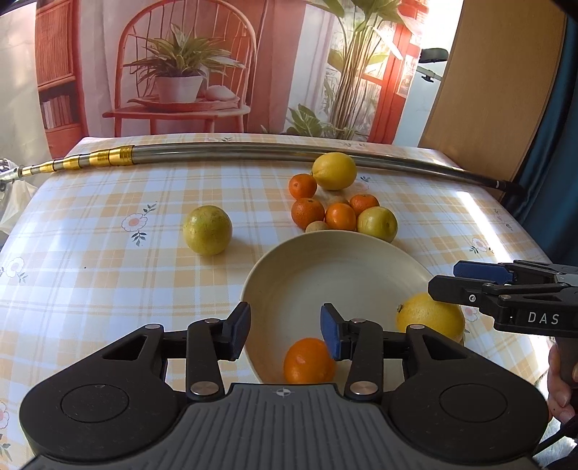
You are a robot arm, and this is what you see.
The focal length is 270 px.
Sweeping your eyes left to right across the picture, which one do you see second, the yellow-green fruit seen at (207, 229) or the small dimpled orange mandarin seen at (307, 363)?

The small dimpled orange mandarin

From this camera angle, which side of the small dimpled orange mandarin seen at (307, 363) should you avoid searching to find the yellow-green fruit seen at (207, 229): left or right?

Right

